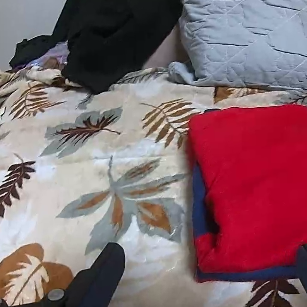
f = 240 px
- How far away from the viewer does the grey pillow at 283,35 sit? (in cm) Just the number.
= 40.5
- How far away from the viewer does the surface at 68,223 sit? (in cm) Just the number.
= 28.1
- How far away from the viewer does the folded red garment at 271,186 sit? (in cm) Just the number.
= 23.0
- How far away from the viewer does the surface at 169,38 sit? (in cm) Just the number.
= 57.0
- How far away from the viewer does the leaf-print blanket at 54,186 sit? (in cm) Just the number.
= 33.2
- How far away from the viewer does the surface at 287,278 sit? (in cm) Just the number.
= 18.7
